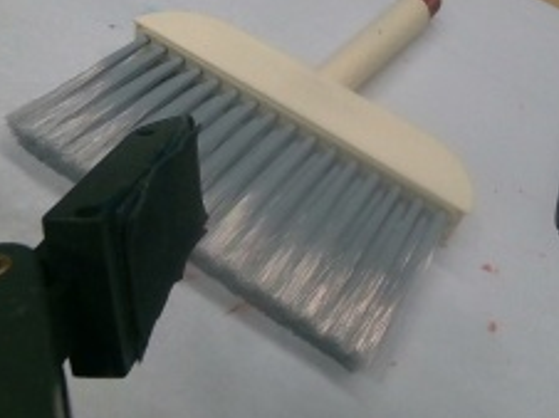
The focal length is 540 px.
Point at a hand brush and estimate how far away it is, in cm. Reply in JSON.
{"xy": [337, 189], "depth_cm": 20.1}
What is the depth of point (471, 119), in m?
0.285
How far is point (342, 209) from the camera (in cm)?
19.6
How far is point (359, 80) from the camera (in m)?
0.262
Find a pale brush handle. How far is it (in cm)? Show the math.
Position in the image: (394, 28)
Opposite edges: (369, 23), (395, 53)
Size in the image = √((395 - 369)² + (53 - 23)²) = 40 px
Real size ≈ 2.1 cm
Depth = focal length × real size / size in the image = 540 × 2.1 / 40 = 28.4 cm
